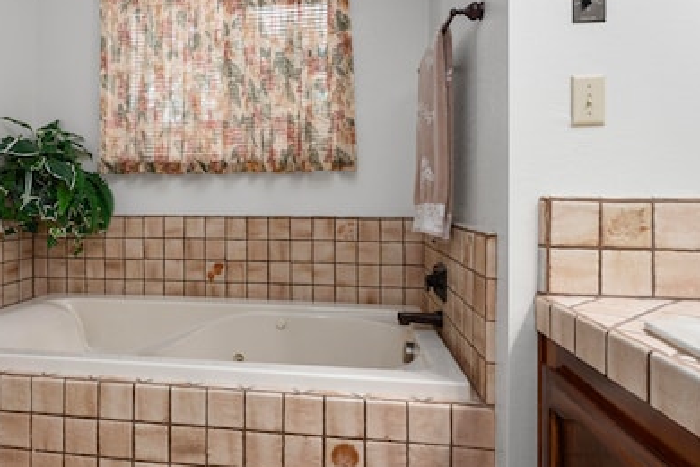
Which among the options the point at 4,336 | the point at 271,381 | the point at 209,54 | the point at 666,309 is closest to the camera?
the point at 666,309

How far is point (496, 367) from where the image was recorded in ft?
4.54

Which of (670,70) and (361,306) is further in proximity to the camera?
(361,306)

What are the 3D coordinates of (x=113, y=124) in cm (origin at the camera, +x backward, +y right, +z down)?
(-241, -116, -53)

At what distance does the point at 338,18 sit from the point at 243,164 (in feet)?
2.59

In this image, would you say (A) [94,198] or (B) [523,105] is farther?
(A) [94,198]

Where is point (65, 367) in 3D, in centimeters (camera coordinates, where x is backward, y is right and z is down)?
(-149, -86, 40)

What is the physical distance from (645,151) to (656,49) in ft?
0.74

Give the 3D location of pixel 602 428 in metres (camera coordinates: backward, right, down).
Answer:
(-0.99, 0.42, 0.33)

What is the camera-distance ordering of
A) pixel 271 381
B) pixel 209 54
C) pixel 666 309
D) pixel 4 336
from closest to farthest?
pixel 666 309
pixel 271 381
pixel 4 336
pixel 209 54

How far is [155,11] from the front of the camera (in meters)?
2.39

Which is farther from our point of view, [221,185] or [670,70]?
[221,185]

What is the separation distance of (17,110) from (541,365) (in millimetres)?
2460

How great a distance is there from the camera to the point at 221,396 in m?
1.44

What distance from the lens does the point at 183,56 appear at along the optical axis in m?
2.38

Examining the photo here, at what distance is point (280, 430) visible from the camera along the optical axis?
4.70ft

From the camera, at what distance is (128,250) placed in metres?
2.47

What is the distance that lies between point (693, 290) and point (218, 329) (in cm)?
167

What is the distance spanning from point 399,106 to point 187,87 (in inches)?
39.3

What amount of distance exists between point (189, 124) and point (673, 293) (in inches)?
77.1

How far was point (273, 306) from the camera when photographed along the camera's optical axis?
2324 millimetres

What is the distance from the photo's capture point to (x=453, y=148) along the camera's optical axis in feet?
5.88

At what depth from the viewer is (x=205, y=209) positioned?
8.09 feet
